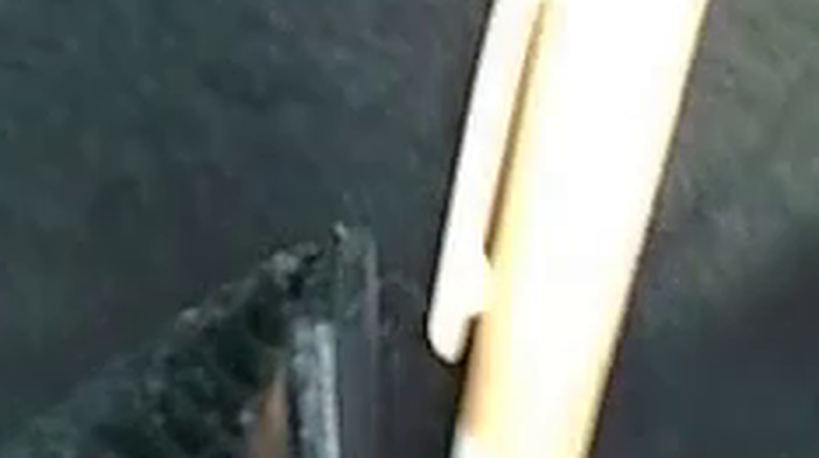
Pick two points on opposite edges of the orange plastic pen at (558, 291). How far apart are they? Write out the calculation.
Physical span: about 1.6 cm
Opposite edges: (438, 260), (625, 309)
Apparent span = sqrt((625 - 438)^2 + (309 - 260)^2) = 193 px
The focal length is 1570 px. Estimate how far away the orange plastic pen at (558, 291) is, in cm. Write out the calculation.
Distance = focal length * physical span / apparent span = 1570 * 1.6 / 193 = 13.0 cm
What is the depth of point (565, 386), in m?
0.132
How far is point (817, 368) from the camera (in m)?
0.139
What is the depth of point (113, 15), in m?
0.124
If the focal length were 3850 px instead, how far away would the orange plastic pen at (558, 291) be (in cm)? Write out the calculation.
Distance = focal length * physical span / apparent span = 3850 * 1.6 / 193 = 31.9 cm
